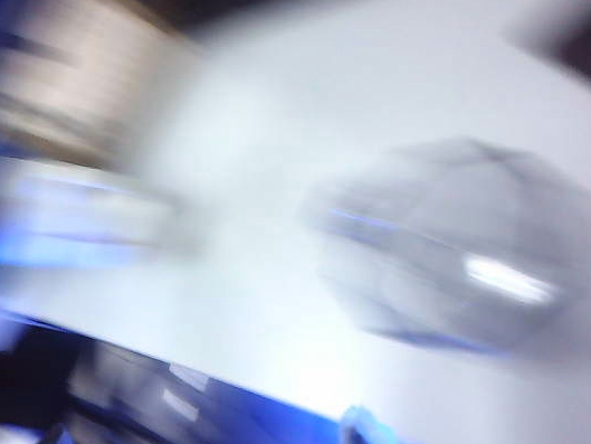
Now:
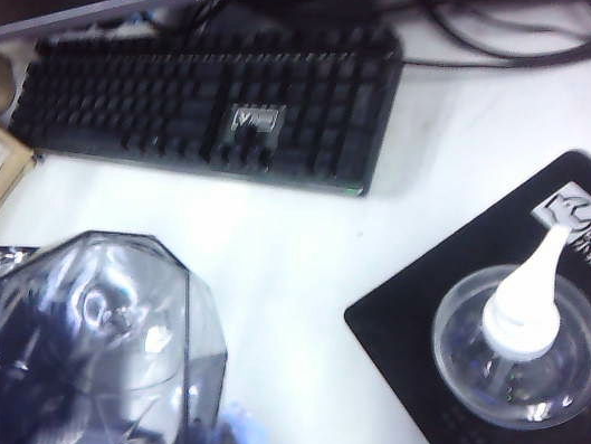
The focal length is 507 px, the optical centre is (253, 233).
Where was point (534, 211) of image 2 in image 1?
out of view
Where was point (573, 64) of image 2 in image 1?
out of view
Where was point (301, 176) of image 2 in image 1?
out of view
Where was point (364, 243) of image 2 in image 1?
out of view
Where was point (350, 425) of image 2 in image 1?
[514, 136]
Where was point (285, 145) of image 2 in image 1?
out of view
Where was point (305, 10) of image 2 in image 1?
out of view
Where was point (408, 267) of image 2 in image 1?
out of view
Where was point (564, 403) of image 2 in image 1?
out of view
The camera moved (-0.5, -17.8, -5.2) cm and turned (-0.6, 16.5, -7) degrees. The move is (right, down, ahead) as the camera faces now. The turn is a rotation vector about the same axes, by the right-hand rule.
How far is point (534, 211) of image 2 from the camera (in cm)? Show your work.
Same point in image 1: out of view, so can't triangulate
Estimated depth ≈ 35.8 cm
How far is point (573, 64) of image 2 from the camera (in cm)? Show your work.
Same point in image 1: out of view, so can't triangulate
Estimated depth ≈ 38.5 cm
